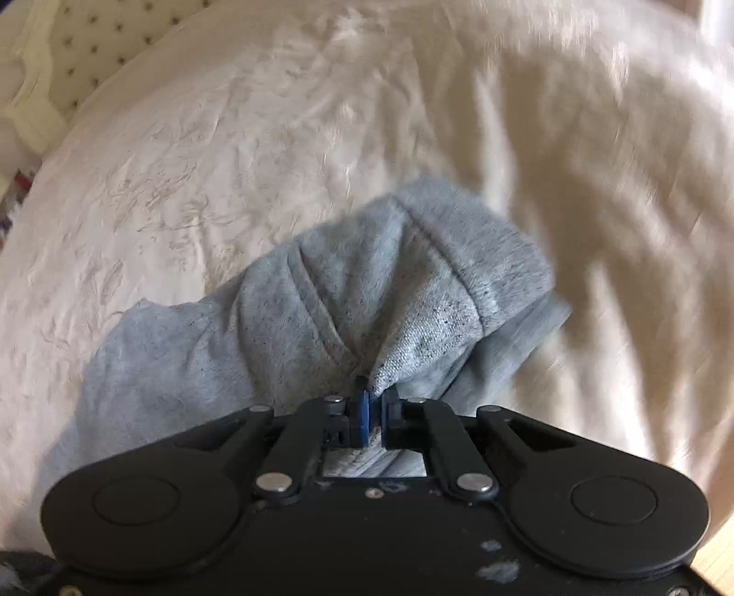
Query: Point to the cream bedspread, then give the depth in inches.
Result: (229,137), 16 in
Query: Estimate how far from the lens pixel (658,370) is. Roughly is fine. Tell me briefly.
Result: Pixel (658,370) sits about 6 in away.
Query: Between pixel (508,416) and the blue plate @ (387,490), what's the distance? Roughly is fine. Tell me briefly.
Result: I don't see the blue plate anywhere in the frame.
